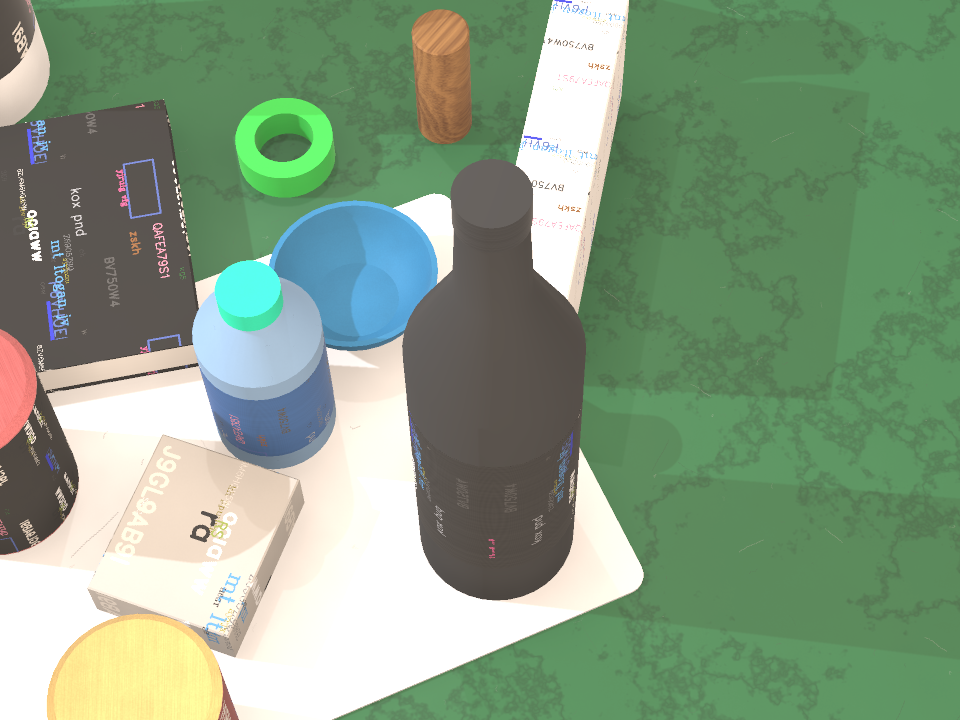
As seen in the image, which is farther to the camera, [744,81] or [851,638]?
[744,81]

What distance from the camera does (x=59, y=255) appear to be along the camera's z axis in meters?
1.04

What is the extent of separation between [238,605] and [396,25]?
0.37m

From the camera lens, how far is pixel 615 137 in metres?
1.10

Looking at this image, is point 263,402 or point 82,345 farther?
point 82,345

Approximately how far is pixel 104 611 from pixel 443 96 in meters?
0.32

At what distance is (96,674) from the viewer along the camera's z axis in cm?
84.2

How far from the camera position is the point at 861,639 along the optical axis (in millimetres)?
963

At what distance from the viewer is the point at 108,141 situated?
1.08m

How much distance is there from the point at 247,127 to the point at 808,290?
1.029ft

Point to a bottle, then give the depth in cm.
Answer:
[494, 398], 80.0 cm

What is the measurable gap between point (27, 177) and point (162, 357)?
130 mm

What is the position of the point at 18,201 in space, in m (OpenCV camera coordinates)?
(-0.244, -0.084, 1.059)

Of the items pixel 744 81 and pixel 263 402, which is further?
pixel 744 81

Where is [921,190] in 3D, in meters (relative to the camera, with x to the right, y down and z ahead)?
(0.239, -0.092, 1.085)

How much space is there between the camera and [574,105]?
3.302 ft

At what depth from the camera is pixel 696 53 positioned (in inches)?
44.51

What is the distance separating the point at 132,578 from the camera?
950 mm
